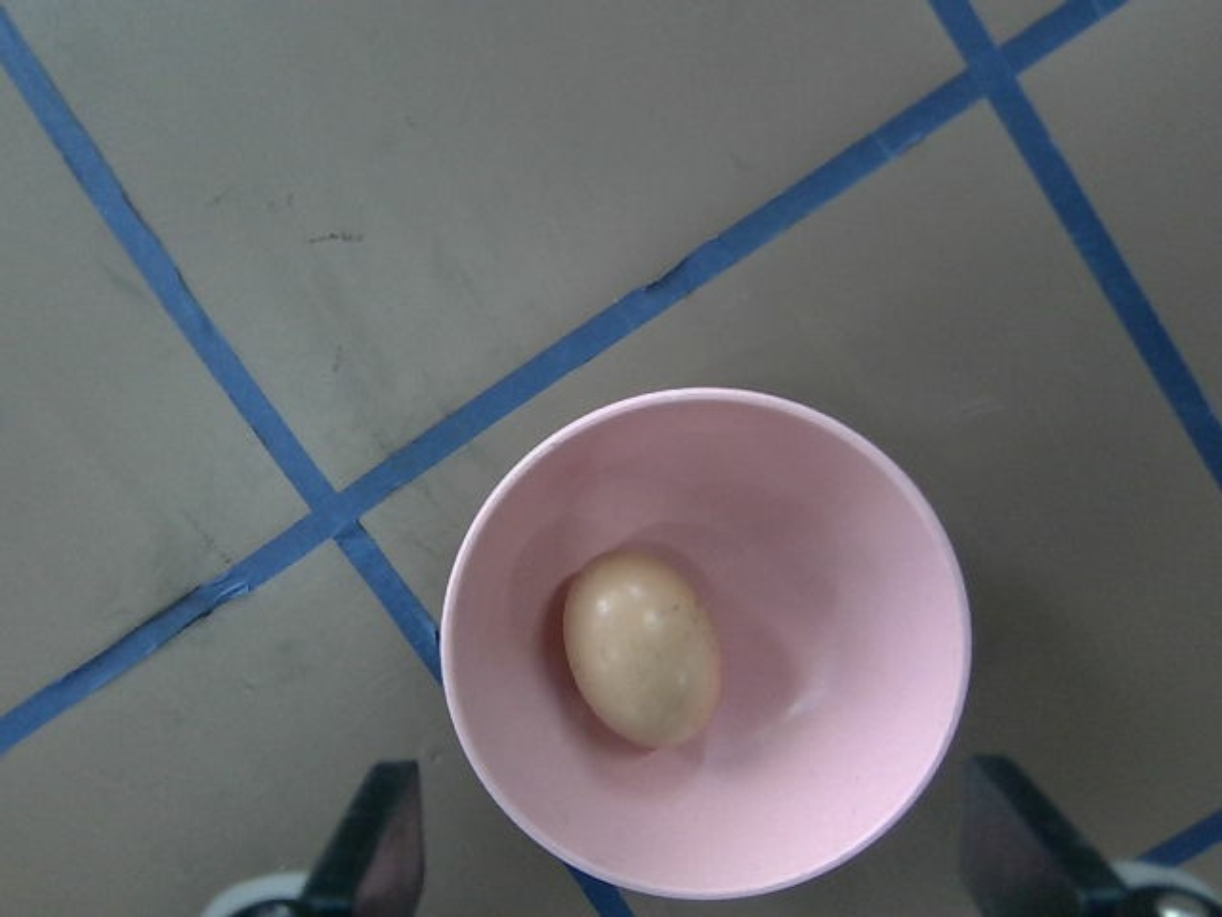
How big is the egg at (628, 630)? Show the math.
Real size ≈ 5.7 cm
Opposite edges: (586, 567), (697, 734)
Size in the image = √((697 - 586)² + (734 - 567)²) = 201 px
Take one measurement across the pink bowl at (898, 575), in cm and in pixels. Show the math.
Real size ≈ 13.4 cm
Opposite edges: (442, 643), (970, 643)
Size in the image = 970 - 442 = 528 px
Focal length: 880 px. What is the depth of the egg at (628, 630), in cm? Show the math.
Depth = focal length · real size / size in the image = 880 · 5.7 / 201 = 25.0 cm
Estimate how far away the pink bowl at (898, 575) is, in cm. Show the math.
Depth = focal length · real size / size in the image = 880 · 13.4 / 528 = 22.3 cm
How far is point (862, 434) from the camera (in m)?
0.27
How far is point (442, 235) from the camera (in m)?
0.27
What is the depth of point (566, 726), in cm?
26.3
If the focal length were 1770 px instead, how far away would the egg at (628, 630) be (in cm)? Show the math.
Depth = focal length · real size / size in the image = 1770 · 5.7 / 201 = 50.2 cm
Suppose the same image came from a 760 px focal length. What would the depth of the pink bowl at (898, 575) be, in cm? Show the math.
Depth = focal length · real size / size in the image = 760 · 13.4 / 528 = 19.3 cm
